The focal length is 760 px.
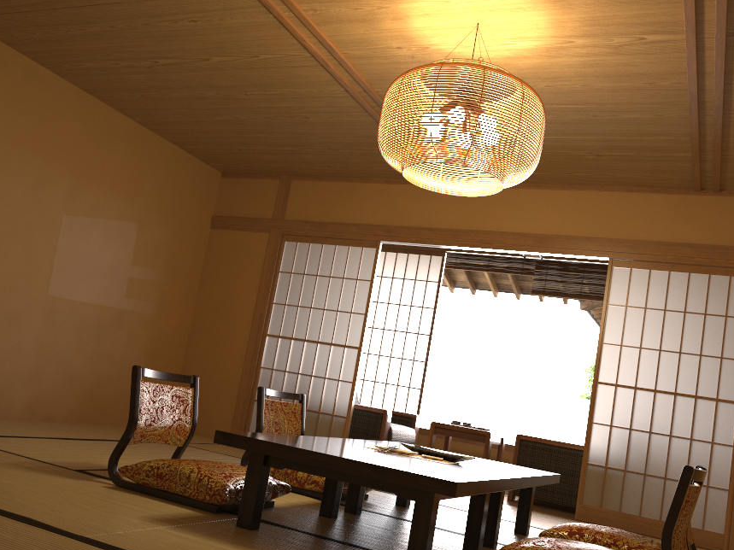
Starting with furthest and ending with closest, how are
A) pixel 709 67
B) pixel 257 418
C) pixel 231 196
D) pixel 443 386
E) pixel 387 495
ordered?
pixel 443 386 > pixel 231 196 > pixel 387 495 > pixel 257 418 > pixel 709 67

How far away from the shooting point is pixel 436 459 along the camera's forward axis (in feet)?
11.5

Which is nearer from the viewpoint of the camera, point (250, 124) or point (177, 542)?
point (177, 542)

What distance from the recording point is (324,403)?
9.43 m

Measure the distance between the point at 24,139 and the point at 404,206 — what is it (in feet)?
9.87

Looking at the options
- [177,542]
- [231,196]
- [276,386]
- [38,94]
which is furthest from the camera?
[276,386]

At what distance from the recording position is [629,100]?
4366mm

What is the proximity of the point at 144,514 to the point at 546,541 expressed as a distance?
1.54 metres

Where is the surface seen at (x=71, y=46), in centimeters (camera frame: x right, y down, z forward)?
(-194, -150, 496)

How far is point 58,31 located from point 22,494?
3.12 metres

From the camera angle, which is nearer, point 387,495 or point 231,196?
point 387,495

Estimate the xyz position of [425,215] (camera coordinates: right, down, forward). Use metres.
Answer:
(0.50, -0.50, 6.42)

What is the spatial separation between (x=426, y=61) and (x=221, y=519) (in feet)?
8.88

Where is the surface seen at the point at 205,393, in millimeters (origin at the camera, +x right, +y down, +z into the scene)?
(-1487, 1089, 6919)

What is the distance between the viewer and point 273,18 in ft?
13.5

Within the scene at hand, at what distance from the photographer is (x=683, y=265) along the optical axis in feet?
18.2

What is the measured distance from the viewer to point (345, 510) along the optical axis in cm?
382

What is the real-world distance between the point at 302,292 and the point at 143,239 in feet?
12.3

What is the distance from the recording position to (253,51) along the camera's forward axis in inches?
180

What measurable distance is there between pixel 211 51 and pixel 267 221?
2.52 metres

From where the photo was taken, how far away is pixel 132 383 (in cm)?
345

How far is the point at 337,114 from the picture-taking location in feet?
17.5

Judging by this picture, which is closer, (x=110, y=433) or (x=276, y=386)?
(x=110, y=433)
